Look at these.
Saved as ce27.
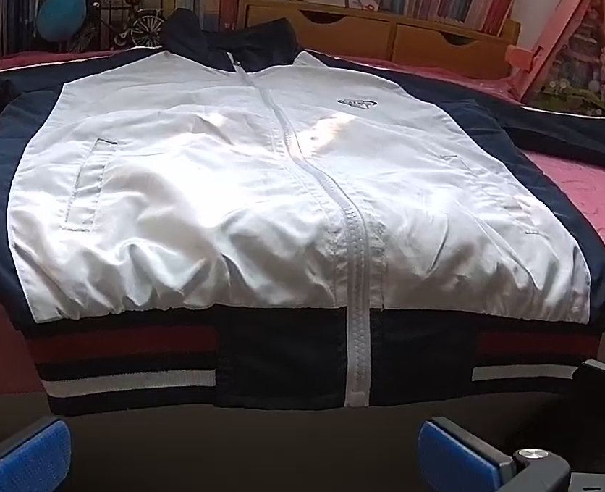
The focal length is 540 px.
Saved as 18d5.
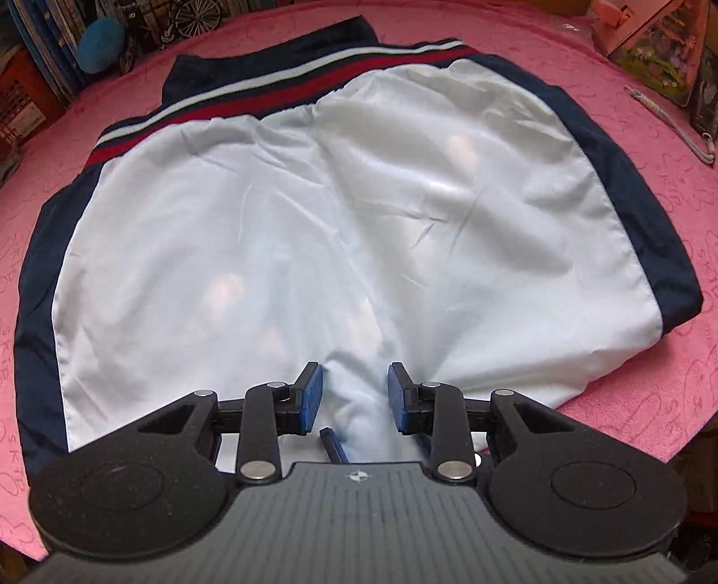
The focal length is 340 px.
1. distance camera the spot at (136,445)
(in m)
roughly 0.059 meters
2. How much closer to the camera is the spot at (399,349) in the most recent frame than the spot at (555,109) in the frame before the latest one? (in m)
0.604 meters
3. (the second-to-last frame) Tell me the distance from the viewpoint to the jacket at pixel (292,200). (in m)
roughly 0.300 meters
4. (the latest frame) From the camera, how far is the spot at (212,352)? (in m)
roughly 0.152 meters
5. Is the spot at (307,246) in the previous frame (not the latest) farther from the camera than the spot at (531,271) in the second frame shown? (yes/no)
yes
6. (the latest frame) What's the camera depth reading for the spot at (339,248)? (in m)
roughly 0.177 meters
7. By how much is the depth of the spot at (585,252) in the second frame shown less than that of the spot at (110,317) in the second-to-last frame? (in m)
0.074 meters
